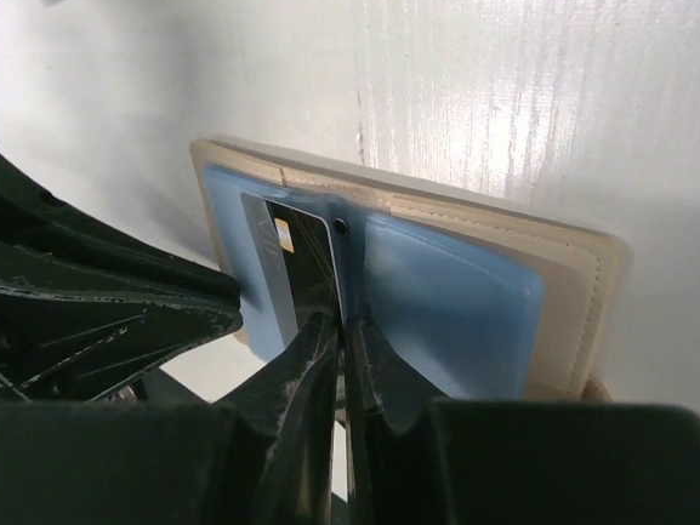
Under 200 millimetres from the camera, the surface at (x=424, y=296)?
yes
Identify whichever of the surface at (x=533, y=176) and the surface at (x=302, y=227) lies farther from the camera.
surface at (x=302, y=227)
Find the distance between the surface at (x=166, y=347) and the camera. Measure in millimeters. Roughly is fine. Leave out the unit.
191
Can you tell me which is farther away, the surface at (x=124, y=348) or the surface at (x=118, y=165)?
surface at (x=118, y=165)
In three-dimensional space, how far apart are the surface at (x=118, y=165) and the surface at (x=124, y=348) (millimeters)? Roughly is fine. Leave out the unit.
117
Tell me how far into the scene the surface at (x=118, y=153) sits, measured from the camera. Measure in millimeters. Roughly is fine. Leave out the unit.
249
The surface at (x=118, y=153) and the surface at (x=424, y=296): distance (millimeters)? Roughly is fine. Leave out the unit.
194
